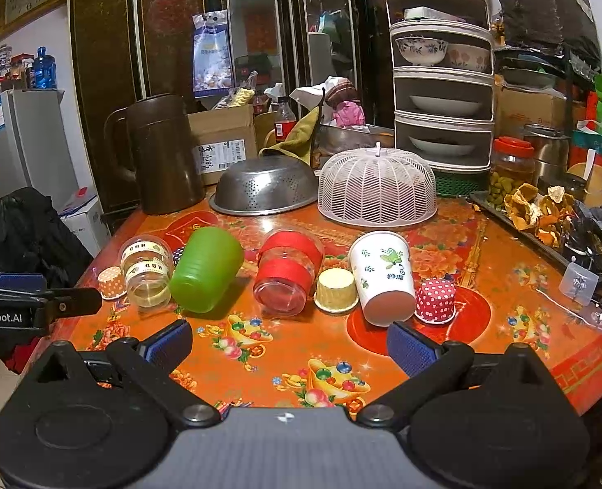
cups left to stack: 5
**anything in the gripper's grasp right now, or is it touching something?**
nothing, jaws are open

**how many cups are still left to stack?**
5 cups

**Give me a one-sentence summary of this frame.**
An open black gripper faces a table with an orange-red floral covering, with a row of cups and jars in front and kitchenware and household clutter behind.

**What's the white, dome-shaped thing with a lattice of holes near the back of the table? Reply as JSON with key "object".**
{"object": "mesh food cover"}

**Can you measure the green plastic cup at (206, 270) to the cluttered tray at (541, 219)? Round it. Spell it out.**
Forty-seven centimetres.

